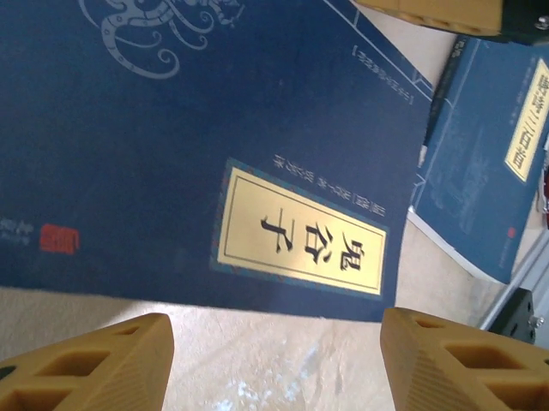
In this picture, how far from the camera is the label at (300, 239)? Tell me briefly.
About 12.4 cm.
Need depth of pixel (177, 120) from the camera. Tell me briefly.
The camera is 9.5 cm from pixel (177, 120).
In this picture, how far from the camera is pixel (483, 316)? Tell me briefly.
That's 27.5 cm.
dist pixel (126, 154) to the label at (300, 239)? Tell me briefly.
That's roughly 6.7 cm.
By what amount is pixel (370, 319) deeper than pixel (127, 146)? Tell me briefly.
6.4 cm behind.
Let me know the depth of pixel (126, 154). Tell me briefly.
Somewhere near 8.6 cm.
